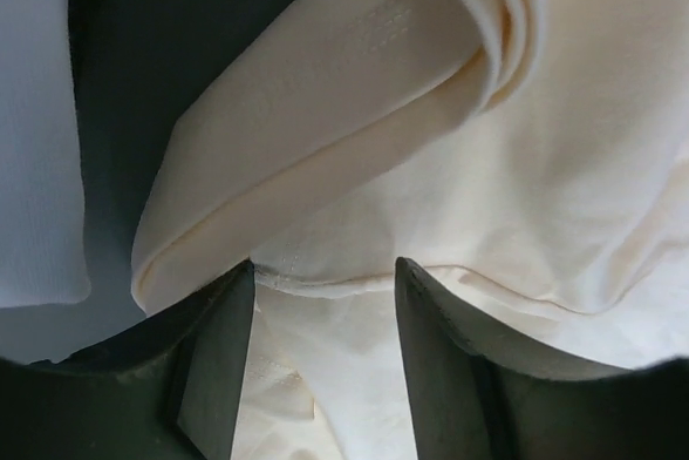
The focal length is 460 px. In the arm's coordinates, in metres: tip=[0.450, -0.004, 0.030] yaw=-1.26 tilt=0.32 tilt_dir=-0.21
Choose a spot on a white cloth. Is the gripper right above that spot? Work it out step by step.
White cloth: pixel (541, 204)
Going straight down, the gripper lands at: (322, 269)
Error right in the picture ≈ 0.066 m
Error up in the picture ≈ 0.023 m
Picture right, in the arm's axes = (cos(yaw), sin(yaw)) = (cos(-1.26), sin(-1.26)) = (0.306, -0.952)
Picture up, in the arm's axes = (-sin(yaw), cos(yaw)) = (0.952, 0.306)
Move = error right × picture right + error up × picture up = 0.066 × (0.306, -0.952) + 0.023 × (0.952, 0.306) = (0.042, -0.056) m
Target = tip + move = (0.450, -0.004) + (0.042, -0.056) = (0.492, -0.060) m
Distance to move = √(0.042² + (-0.056)²) = 0.070 m
Lined up (within 0.02 m)? 0.070 ≥ 0.02, so no
